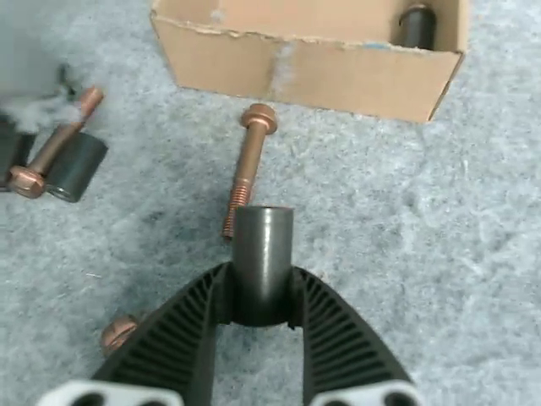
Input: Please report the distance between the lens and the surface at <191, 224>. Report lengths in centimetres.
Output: 19.3
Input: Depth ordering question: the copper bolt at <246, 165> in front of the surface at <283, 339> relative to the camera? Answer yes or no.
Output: no
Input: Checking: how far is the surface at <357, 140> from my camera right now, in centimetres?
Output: 21.2
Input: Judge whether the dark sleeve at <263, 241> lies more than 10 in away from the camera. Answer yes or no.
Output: no
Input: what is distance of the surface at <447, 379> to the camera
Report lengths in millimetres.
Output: 158
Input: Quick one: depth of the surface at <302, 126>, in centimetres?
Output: 21.7
